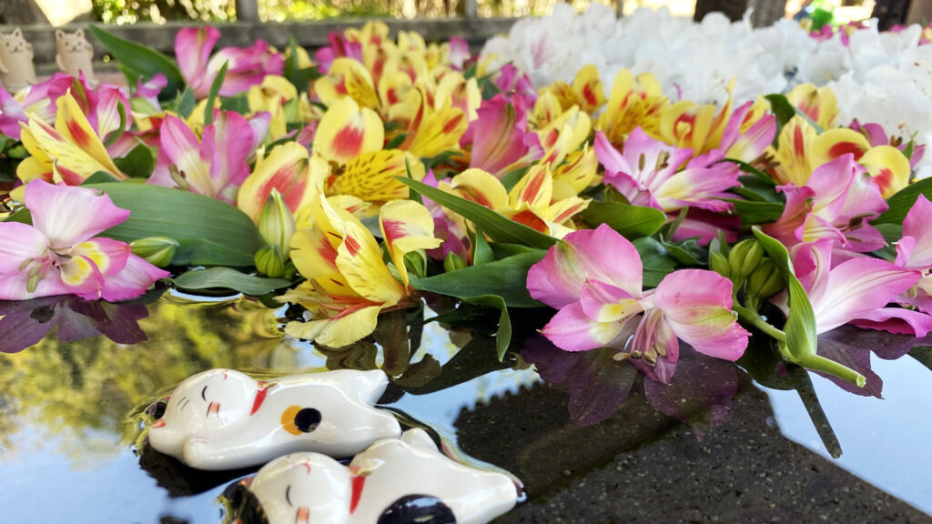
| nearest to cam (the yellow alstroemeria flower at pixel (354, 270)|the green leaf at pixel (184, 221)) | yellow alstroemeria flower |
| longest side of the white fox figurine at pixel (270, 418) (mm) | 63 |
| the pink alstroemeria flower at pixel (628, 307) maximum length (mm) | 69 |
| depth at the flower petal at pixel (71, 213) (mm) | 311 |
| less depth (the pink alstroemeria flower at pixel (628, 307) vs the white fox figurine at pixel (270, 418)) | white fox figurine |
